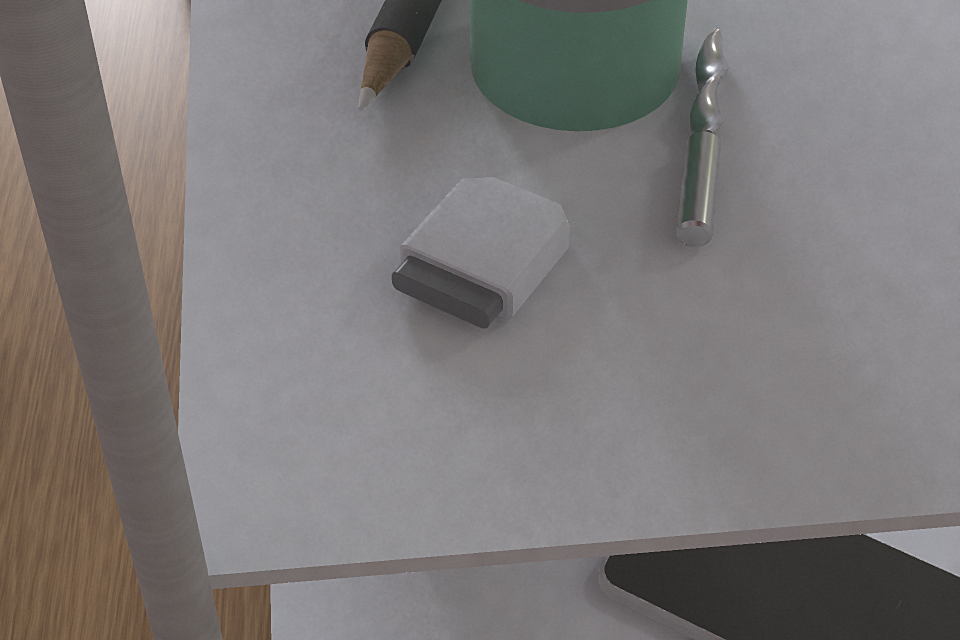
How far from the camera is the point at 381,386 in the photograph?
0.39 meters

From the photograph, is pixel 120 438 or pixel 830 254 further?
pixel 830 254

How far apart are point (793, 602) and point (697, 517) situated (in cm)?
27.7

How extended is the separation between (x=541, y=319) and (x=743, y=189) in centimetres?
7.2

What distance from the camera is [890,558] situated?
2.106 feet

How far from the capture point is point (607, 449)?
0.38 meters

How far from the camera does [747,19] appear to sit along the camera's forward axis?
0.49 m

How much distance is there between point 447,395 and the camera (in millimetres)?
392

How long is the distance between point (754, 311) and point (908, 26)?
0.420 feet

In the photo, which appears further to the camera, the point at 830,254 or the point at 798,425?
the point at 830,254

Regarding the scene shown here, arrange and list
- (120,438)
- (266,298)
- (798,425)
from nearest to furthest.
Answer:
1. (120,438)
2. (798,425)
3. (266,298)

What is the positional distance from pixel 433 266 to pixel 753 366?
0.08 metres

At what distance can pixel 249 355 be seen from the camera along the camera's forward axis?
1.316 feet

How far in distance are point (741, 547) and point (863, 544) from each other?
48 millimetres

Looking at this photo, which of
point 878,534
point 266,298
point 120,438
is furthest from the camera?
point 878,534

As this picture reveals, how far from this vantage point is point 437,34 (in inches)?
19.14

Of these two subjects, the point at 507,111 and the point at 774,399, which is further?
the point at 507,111

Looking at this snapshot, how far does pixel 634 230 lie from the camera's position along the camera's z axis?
1.411 ft

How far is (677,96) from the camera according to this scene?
18.37 inches

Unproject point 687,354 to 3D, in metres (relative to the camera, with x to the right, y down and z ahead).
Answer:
(0.050, 0.008, 0.401)

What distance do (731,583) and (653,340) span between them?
0.837 feet

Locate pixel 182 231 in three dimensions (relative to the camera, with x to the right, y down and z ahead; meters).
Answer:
(-0.140, -0.042, 0.785)

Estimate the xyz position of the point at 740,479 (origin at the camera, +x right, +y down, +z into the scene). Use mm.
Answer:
(59, 36, 375)
